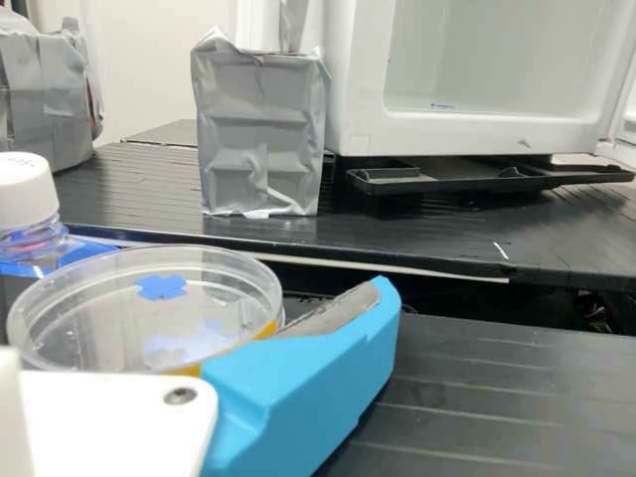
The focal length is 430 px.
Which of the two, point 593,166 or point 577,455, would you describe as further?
point 593,166

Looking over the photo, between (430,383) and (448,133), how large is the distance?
10.80 inches

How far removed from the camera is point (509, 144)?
41.5cm

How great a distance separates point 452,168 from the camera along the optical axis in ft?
1.39

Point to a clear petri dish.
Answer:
[109,312]

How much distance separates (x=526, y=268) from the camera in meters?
0.27

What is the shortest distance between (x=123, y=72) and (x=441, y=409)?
35.62 inches

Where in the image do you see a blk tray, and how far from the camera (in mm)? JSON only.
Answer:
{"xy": [477, 181], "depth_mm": 356}

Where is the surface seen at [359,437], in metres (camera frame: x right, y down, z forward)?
(0.011, 0.061, 0.133)

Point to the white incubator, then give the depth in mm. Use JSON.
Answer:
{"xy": [353, 79], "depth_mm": 325}

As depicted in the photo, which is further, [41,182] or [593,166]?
[593,166]

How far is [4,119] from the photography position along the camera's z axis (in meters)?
0.32

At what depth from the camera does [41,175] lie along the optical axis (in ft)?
0.71

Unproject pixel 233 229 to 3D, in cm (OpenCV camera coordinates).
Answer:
(-6.2, -0.6, 30.2)

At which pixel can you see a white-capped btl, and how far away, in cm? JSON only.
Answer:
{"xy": [28, 199], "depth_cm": 21.3}

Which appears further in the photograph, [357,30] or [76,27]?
[76,27]

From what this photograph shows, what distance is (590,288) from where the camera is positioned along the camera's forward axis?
264mm

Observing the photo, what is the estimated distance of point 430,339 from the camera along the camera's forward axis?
18.0 centimetres

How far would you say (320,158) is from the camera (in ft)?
1.03

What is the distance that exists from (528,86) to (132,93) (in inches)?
28.09

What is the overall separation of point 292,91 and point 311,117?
0.83 inches
